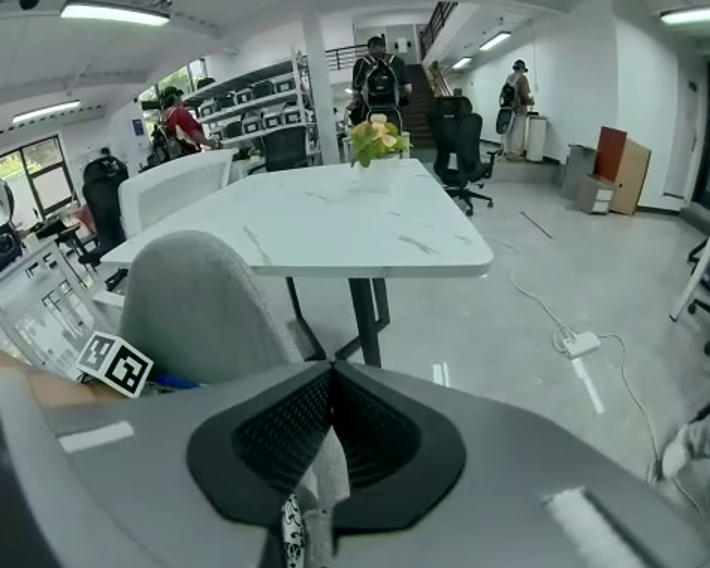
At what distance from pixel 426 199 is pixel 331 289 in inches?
41.67

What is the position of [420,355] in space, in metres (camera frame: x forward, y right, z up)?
(0.989, 0.292, -0.318)

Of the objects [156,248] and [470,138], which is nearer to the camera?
[156,248]

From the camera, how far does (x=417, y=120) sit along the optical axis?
4.517m

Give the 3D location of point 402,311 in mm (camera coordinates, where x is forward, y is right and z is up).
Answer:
(1203, 254, -149)

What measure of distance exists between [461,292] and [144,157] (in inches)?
270.82

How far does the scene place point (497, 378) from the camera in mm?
848

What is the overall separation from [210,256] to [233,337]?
0.095m

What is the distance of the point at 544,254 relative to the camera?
143.4 cm

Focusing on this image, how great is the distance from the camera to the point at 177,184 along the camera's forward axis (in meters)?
0.460

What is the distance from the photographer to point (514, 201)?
226.1cm

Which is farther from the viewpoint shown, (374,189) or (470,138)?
(470,138)

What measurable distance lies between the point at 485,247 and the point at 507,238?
1.835m

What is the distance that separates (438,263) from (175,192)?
0.657m

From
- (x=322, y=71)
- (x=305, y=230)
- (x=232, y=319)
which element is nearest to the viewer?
(x=232, y=319)

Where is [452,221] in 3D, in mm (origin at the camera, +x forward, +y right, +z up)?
(289, 134, 82)

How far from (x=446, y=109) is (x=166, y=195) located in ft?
6.807

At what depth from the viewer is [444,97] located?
1456 mm

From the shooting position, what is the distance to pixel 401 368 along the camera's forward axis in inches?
37.27

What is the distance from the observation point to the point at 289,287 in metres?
1.012

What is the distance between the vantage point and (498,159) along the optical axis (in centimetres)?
285.5

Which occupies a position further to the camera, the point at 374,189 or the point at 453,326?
the point at 453,326

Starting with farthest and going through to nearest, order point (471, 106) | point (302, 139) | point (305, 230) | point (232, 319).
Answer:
1. point (302, 139)
2. point (471, 106)
3. point (305, 230)
4. point (232, 319)
